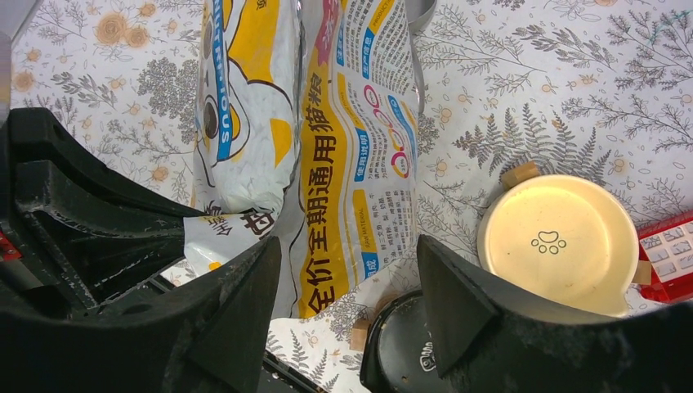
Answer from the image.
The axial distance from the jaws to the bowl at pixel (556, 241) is 103 millimetres.
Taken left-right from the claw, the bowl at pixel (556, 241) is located 198 millimetres to the right.
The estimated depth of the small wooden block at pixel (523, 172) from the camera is 327 millimetres.
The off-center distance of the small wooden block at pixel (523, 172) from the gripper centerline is 162 millimetres to the right.
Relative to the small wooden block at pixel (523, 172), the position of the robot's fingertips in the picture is lower.
